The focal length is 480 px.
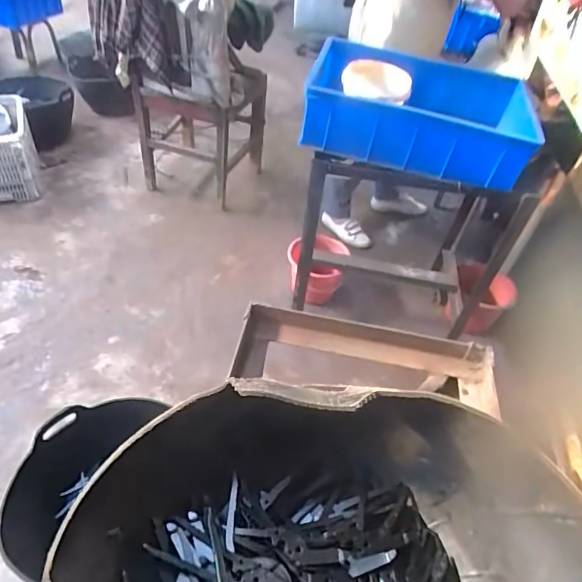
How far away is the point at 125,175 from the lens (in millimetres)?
2251

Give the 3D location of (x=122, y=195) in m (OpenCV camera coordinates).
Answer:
(-0.761, -0.429, 2.151)

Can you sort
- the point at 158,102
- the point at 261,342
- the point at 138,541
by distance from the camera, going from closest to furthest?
the point at 138,541 < the point at 261,342 < the point at 158,102

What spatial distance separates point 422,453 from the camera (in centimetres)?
51.9

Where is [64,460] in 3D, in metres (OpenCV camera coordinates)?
(-0.483, 0.362, 1.019)

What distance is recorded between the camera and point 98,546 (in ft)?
1.324

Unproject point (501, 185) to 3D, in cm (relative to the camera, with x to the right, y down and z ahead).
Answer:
(47.4, -23.9, 107.7)

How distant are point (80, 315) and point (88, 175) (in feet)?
3.030

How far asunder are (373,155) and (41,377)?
3.655 ft

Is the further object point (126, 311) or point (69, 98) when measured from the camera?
point (69, 98)

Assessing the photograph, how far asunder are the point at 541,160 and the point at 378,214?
0.871 metres

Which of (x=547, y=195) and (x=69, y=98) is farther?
(x=69, y=98)

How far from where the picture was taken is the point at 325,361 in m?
0.734

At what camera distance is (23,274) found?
1700 mm

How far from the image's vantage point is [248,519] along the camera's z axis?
0.499 metres

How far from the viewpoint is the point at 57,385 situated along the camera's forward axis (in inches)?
54.58

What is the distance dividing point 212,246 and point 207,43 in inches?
28.91

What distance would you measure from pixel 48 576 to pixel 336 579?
26.0 cm

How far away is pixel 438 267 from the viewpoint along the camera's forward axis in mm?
1740

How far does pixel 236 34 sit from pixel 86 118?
136.5cm

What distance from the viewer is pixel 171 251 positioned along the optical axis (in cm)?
188.8

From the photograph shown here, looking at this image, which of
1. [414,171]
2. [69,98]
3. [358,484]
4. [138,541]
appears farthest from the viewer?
[69,98]

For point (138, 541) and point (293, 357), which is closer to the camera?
point (138, 541)
